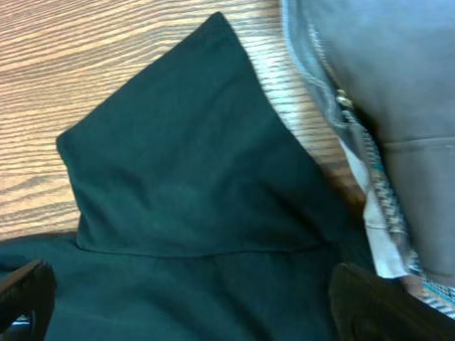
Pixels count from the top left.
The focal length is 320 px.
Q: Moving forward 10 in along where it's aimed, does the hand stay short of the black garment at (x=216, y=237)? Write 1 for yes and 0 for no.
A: 0
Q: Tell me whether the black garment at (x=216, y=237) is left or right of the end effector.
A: right
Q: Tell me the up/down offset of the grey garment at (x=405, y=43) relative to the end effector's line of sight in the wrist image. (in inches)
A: up by 2.5
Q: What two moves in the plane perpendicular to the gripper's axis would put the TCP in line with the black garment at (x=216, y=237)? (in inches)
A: right by 0.6, then down by 2.8
